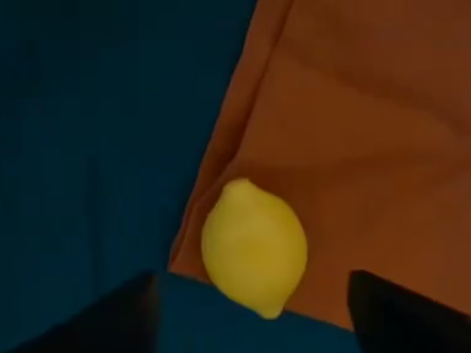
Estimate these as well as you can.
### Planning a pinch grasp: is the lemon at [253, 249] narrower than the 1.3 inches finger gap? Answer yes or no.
No.

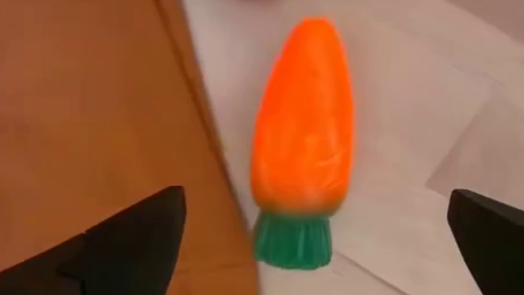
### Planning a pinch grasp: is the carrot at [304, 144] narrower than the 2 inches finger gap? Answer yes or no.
Yes.

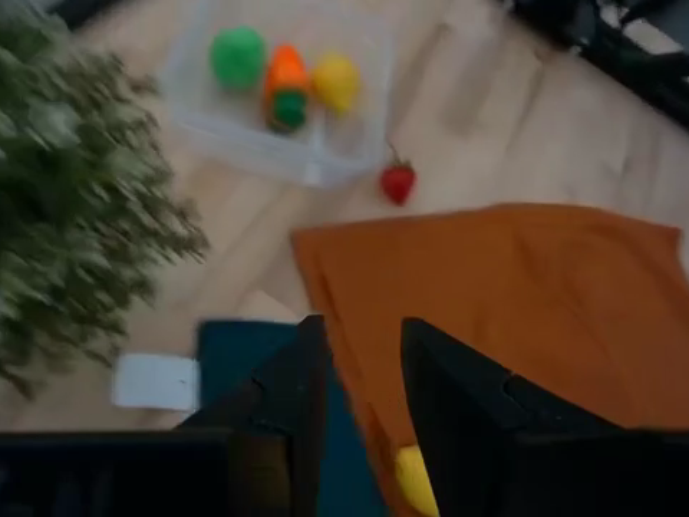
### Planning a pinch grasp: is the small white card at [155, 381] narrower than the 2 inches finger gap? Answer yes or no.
Yes.

